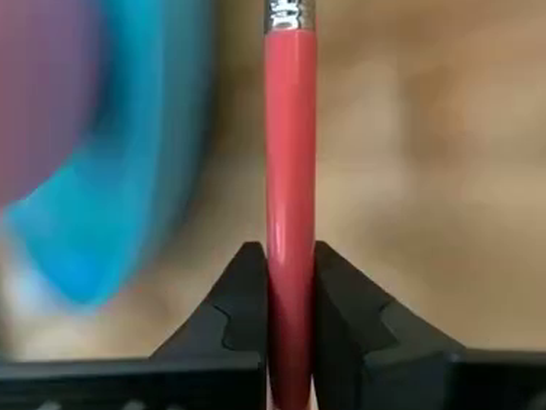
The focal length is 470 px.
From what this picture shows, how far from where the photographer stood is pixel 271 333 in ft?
0.29

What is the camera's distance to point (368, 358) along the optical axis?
0.210ft

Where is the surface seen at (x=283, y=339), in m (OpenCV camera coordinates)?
(0.002, 0.024, 0.086)

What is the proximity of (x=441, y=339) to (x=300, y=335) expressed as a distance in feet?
0.09

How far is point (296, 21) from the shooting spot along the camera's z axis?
8.2 cm

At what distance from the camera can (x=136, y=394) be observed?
0.04 meters

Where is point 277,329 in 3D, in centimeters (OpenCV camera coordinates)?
(0.1, 2.2, 8.7)

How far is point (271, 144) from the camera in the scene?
0.09m

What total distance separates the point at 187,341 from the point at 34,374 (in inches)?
1.19

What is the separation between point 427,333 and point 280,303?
27 mm

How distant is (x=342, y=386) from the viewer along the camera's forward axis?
3.07 inches

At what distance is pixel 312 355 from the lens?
94 mm

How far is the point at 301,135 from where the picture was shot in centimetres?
8.4

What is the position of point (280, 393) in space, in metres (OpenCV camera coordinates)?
(0.001, 0.034, 0.087)

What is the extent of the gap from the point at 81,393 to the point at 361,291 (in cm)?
5.5

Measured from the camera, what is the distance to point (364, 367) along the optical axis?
65 millimetres
